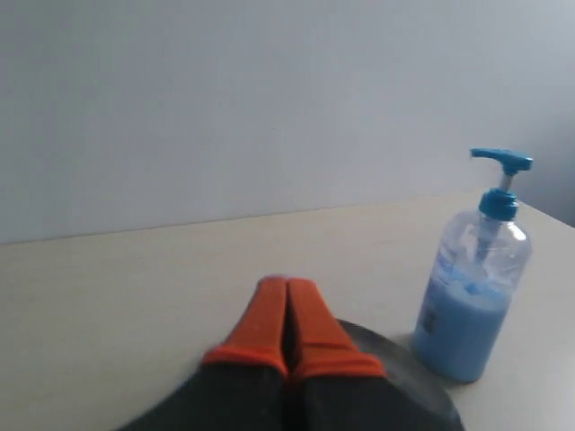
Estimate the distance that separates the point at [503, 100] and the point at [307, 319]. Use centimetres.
98.0 centimetres.

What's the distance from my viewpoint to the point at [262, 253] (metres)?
0.665 metres.

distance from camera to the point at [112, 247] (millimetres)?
624 millimetres.

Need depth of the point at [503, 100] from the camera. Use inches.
36.8 inches.

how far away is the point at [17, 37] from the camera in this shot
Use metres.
0.503 metres.

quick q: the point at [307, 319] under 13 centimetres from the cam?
Yes.

